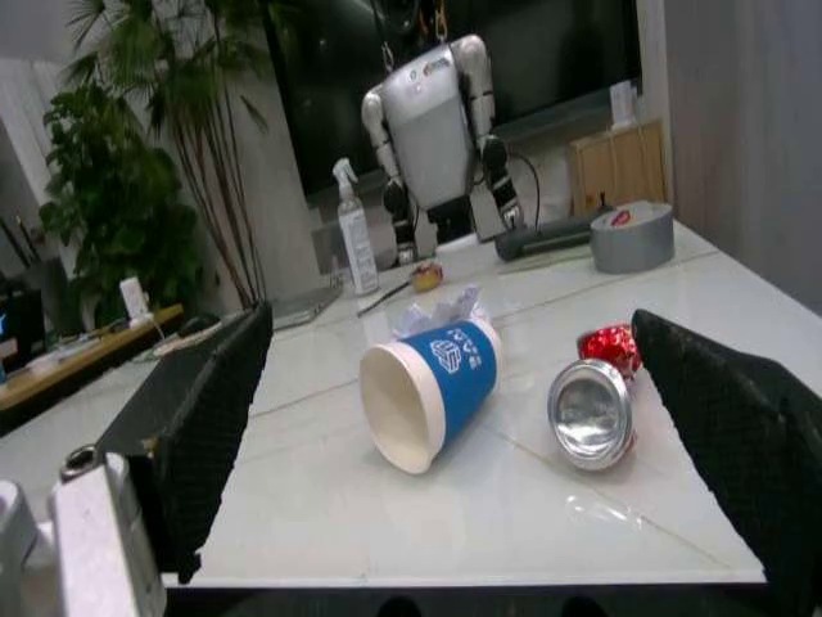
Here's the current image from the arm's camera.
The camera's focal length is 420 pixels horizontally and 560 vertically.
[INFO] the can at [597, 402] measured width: 53 mm.
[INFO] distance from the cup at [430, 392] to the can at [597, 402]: 117 mm.
